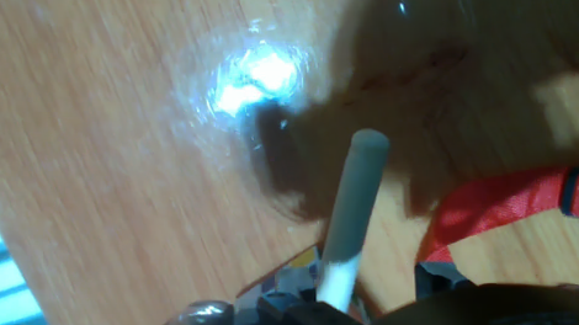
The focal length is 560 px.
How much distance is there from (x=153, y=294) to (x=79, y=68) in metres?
0.127

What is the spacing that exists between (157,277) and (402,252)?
131 mm

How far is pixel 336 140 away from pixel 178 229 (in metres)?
0.096

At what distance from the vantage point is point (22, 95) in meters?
0.275

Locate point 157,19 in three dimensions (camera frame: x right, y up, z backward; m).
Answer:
(-0.063, 0.069, -0.264)

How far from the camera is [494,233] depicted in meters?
0.290

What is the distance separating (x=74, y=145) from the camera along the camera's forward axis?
0.282 m

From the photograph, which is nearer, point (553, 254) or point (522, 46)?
point (522, 46)

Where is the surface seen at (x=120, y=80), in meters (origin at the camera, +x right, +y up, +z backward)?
(-0.084, 0.040, -0.272)

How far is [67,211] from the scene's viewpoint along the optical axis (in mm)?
291

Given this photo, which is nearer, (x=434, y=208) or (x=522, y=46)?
(x=522, y=46)

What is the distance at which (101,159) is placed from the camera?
283 mm

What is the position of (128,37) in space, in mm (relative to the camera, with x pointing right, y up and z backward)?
(-78, 60, -267)

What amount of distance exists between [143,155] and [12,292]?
11.2 cm

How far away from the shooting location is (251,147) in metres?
0.280

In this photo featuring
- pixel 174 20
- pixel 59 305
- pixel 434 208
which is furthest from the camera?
pixel 59 305

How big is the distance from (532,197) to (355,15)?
124mm

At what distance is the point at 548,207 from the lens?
28.2 cm

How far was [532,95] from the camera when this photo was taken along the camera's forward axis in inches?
10.64

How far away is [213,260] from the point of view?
29.7cm

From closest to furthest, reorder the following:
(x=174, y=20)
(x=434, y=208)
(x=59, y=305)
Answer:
(x=174, y=20) < (x=434, y=208) < (x=59, y=305)

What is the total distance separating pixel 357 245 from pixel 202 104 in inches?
4.26

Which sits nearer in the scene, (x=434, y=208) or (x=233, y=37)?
(x=233, y=37)
